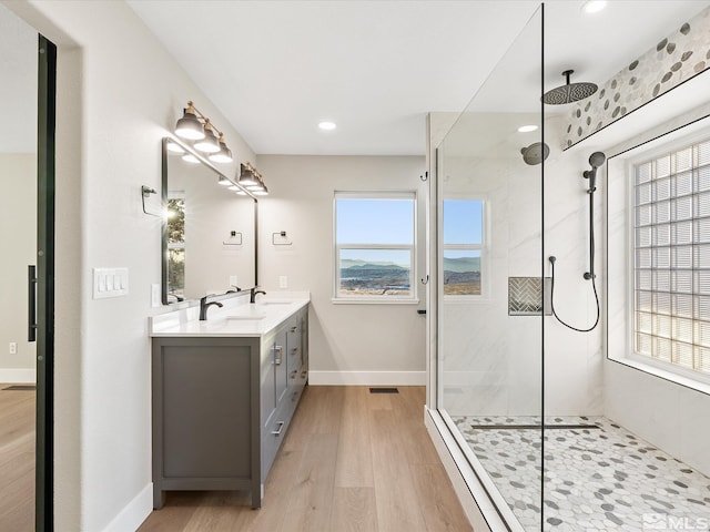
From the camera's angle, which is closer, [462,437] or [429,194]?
[462,437]

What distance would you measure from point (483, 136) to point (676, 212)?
1.21 metres

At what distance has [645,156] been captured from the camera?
7.55 ft

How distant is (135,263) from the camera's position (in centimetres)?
167

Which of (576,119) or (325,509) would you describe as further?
(576,119)

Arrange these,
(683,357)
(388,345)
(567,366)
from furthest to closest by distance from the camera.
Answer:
(388,345)
(567,366)
(683,357)

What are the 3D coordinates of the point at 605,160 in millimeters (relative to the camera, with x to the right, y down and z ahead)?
(1868, -791, 2584)

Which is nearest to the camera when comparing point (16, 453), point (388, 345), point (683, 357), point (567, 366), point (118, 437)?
point (16, 453)

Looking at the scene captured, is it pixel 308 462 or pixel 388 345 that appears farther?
pixel 388 345

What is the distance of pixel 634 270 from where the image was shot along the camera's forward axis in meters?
2.54

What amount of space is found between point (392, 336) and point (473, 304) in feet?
6.00

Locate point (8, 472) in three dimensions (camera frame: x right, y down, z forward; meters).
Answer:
(-1.28, 0.77, 1.28)

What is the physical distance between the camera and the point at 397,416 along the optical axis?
2971 mm

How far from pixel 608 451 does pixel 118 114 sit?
332cm

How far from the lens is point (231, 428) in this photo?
5.91 feet

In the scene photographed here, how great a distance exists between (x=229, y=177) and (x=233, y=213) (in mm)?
311

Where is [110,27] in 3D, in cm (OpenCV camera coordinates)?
(-105, -103, 148)

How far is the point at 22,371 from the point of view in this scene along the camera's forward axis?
1332 mm

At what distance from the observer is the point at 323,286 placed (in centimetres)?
379

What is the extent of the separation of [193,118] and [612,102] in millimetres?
2492

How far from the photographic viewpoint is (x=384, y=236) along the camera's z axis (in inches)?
154

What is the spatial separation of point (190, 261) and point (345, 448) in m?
1.66

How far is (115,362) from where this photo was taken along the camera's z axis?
4.99 feet
